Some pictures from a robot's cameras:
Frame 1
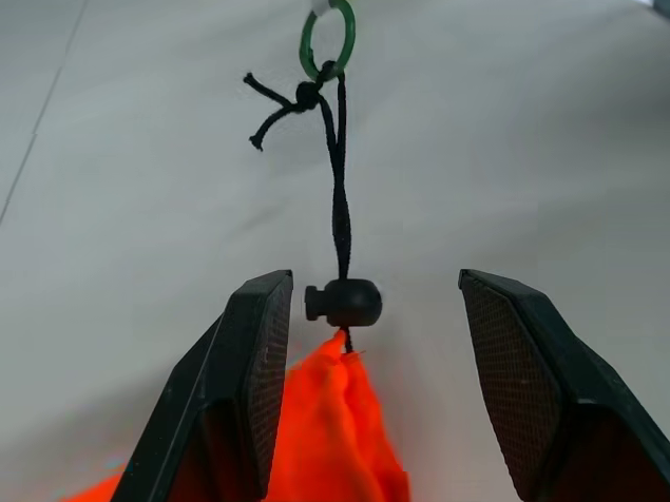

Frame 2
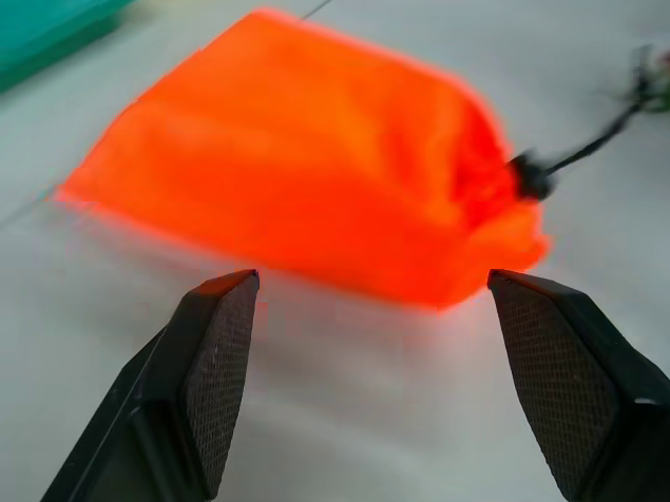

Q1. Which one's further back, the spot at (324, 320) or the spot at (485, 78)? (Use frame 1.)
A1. the spot at (485, 78)

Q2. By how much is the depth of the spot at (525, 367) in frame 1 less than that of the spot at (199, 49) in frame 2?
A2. 17.4 cm

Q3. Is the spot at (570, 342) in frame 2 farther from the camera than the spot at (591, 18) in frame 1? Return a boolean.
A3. false

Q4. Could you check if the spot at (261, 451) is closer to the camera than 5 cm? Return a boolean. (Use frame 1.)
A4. false

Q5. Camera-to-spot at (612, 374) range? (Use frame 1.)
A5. 6.3 cm

